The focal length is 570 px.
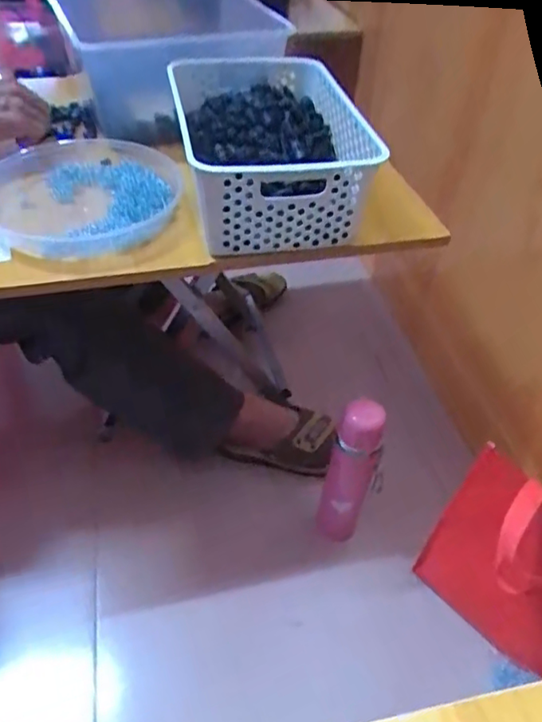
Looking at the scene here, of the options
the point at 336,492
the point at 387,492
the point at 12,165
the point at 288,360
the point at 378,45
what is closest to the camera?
the point at 12,165

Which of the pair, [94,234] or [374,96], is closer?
[94,234]

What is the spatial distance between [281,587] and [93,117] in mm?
727

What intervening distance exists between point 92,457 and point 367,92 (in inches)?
38.13

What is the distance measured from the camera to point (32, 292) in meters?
0.594

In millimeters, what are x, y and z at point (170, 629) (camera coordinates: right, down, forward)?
(-150, 401, 849)

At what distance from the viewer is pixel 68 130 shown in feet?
2.645

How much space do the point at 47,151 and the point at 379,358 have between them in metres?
1.000

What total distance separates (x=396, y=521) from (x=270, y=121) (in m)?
1.272

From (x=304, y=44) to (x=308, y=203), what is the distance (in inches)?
35.33

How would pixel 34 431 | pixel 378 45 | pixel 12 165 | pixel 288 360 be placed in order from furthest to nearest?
pixel 288 360 > pixel 378 45 > pixel 34 431 > pixel 12 165

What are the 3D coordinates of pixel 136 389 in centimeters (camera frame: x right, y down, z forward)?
(-22.1, 4.7, 93.9)

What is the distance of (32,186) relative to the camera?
710 mm

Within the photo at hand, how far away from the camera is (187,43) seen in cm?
71.8

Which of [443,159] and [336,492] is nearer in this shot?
[336,492]

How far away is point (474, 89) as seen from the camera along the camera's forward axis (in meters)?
0.928

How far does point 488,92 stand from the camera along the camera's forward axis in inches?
36.33

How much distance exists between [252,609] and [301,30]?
116.1cm

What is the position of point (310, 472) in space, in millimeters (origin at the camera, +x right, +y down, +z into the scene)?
(70, 197, 1010)

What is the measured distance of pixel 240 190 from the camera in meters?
0.548

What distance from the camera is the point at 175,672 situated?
33.34 inches

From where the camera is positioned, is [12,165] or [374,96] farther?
[374,96]

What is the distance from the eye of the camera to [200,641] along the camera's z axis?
0.858 m
